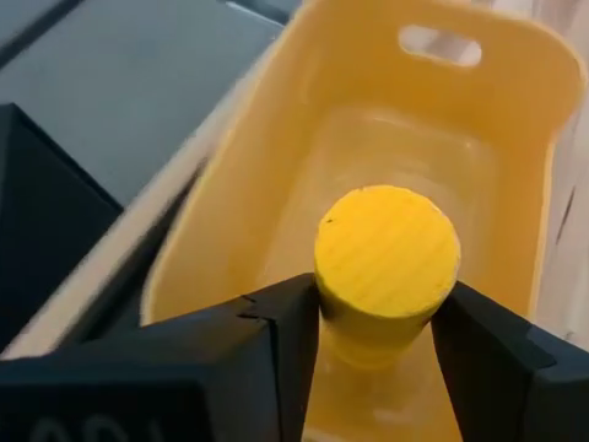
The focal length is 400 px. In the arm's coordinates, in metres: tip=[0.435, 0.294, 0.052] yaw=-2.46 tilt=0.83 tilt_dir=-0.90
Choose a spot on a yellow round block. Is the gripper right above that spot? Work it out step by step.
Yellow round block: at (385, 260)
Going straight down, the gripper lands at: (374, 294)
Gap right in the picture ≈ -0.002 m
Gap up in the picture ≈ -0.005 m, ignoring height (the point only appears above the landing spot because of the viewpoint)
Picture right, in the arm's axes = (cos(yaw), sin(yaw)) = (cos(-2.46), sin(-2.46)) = (-0.777, -0.630)
Picture up, in the arm's axes = (-sin(yaw), cos(yaw)) = (0.630, -0.777)
Move = gap right × picture right + gap up × picture up = -0.002 × (-0.777, -0.630) + (-0.005) × (0.630, -0.777) = (-0.002, 0.005) m
Goal = tip + move = (0.435, 0.294) + (-0.002, 0.005) = (0.433, 0.299) m
Length of the move = √((-0.002)² + 0.005²) = 0.005 m
Lined up (within 0.02 m)? 0.005 < 0.02, so yes
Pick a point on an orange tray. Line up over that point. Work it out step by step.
Orange tray: at (518, 147)
Going straight down, the gripper lands at: (374, 294)
Gap right in the picture ≈ 0.059 m
Gap up in the picture ≈ 0.065 m
Picture right, in the arm's axes = (cos(yaw), sin(yaw)) = (cos(-2.46), sin(-2.46)) = (-0.777, -0.630)
Picture up, in the arm's axes = (-sin(yaw), cos(yaw)) = (0.630, -0.777)
Move = gap right × picture right + gap up × picture up = 0.059 × (-0.777, -0.630) + 0.065 × (0.630, -0.777) = (-0.005, -0.088) m
Goal = tip + move = (0.435, 0.294) + (-0.005, -0.088) = (0.430, 0.206) m
Length of the move = √((-0.005)² + (-0.088)²) = 0.088 m
Already lined up (within 0.02 m)? 0.088 ≥ 0.02, so no
